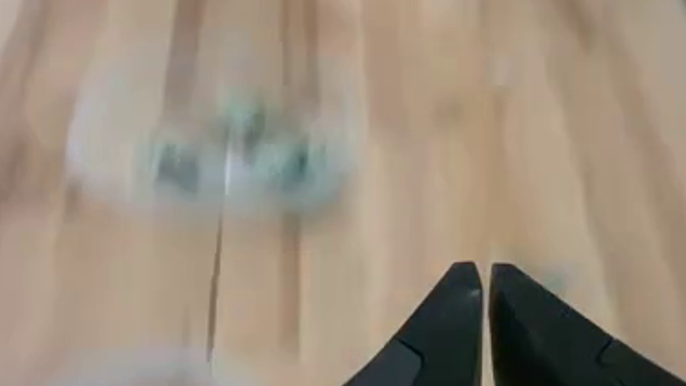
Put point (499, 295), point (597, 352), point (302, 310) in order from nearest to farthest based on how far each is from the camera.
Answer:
point (597, 352), point (499, 295), point (302, 310)

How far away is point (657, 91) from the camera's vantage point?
0.41 metres

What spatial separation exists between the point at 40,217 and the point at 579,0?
405 mm

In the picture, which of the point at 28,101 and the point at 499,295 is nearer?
the point at 499,295

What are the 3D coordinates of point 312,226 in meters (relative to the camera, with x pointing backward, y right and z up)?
(-0.352, -0.017, -0.020)

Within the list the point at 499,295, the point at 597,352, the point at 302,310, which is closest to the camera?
the point at 597,352

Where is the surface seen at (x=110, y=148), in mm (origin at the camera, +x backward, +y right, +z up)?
(-377, -137, 27)

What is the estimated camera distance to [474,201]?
361mm

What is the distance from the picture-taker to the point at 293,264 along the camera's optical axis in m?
0.34

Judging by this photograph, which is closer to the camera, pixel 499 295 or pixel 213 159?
pixel 499 295

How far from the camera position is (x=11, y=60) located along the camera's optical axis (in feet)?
1.34

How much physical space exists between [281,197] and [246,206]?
0.02 m

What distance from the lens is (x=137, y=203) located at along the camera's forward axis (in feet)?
1.18

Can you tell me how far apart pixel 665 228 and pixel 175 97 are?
1.066ft

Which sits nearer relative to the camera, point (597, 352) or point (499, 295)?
point (597, 352)

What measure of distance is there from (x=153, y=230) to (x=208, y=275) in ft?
0.14

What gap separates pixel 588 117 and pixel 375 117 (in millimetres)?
150

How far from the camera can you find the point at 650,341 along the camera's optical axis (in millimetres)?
317

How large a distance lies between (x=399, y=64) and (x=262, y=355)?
0.708ft

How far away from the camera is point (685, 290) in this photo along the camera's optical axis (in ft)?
1.09

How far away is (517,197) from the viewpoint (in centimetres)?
36.2

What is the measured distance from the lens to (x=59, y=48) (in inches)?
16.30

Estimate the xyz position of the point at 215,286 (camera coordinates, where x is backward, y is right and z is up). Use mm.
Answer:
(-336, -68, -51)
